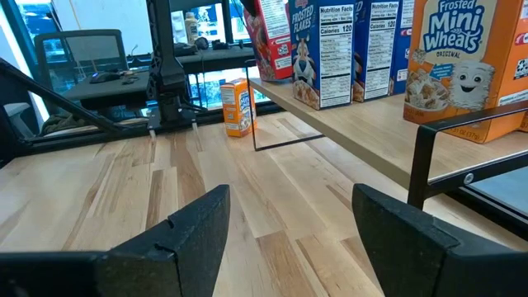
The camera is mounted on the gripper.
remaining fingertip advance to the orange box located at [466, 78]? (in inches)
3.8

remaining fingertip advance to the red box located at [268, 25]? (in inches)
13.3

remaining fingertip advance to the blue box located at [322, 17]? (in inches)
7.2

Sideways and up-down adjustment to point the claw at the red box located at [268, 25]? (in inches)
left 0.4 and up 3.5

teleop check: sideways distance from claw to the blue box located at [322, 17]? (in inches)
right 1.6

The blue box located at [322, 17]: how far above or below the gripper axis, as the wrist camera sees it? (in inches)
up 3.3

